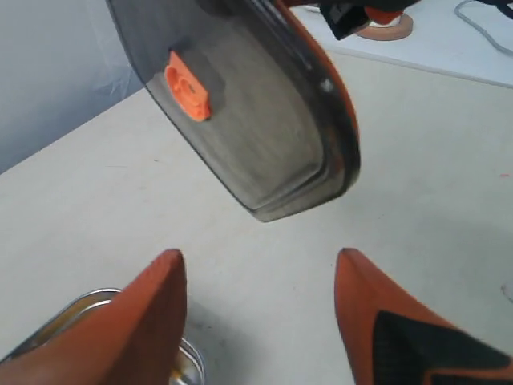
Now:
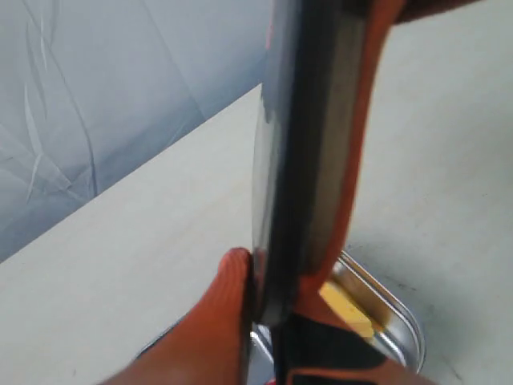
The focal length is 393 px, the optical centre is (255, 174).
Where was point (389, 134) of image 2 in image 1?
[192, 184]
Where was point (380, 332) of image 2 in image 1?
[177, 378]
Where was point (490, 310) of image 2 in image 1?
[271, 334]
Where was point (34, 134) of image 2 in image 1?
out of view
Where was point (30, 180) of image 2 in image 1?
out of view
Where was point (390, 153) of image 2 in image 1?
[193, 202]
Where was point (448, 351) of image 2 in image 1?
[237, 381]
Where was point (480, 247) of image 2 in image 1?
[263, 279]
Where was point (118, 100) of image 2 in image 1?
out of view
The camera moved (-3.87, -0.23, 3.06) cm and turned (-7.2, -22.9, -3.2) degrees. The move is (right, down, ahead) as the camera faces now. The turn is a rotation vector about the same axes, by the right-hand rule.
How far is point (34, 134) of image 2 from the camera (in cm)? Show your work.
Match in image 1: out of view, so can't triangulate
Depth ≈ 57.1 cm
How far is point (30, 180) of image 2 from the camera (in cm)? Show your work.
Match in image 1: out of view, so can't triangulate
Depth ≈ 60.0 cm
